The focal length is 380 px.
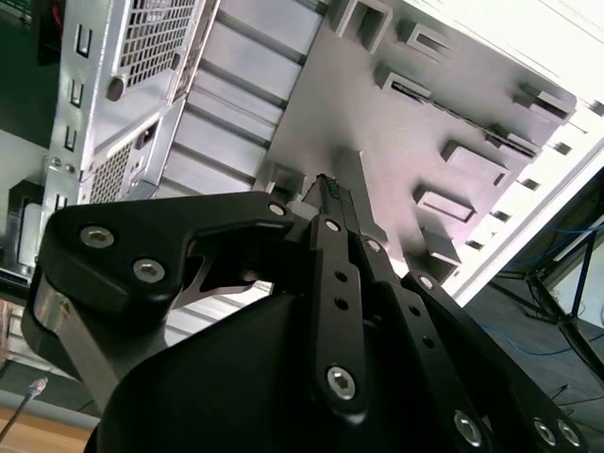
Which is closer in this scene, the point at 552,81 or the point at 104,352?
the point at 104,352

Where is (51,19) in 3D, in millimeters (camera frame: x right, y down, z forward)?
(-102, -83, 151)

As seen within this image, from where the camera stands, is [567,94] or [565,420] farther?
[567,94]

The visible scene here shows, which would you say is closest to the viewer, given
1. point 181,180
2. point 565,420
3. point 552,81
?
point 565,420

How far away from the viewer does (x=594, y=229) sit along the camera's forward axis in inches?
43.65

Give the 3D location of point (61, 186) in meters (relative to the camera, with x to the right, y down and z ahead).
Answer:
(-0.115, -0.018, 0.177)

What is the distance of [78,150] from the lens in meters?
0.166

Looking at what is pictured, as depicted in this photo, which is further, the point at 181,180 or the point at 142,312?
the point at 181,180

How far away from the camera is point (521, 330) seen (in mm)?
1624

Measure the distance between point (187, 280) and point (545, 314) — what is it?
1.343 metres

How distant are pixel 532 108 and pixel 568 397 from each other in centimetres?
220.9

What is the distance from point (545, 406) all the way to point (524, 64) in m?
0.298

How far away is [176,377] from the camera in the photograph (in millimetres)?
60

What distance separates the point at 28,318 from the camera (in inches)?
3.37

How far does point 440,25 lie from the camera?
27.9 cm

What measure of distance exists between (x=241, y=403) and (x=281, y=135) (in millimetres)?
290

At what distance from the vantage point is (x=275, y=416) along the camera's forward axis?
0.203 feet

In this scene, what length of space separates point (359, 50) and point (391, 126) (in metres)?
0.068

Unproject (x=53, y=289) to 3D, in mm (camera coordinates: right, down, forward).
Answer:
(-51, 14, 76)

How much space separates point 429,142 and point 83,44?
27.0cm

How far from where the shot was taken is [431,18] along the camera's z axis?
0.278 m

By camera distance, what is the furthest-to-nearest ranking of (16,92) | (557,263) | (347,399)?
(557,263), (16,92), (347,399)

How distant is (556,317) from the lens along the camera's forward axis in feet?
3.736
